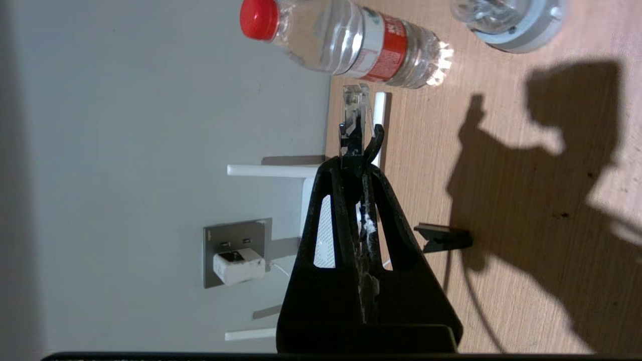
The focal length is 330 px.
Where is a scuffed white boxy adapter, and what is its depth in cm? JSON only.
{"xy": [237, 264], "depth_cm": 45.7}
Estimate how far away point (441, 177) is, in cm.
38.8
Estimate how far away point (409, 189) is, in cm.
42.9
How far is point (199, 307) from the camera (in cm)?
45.9
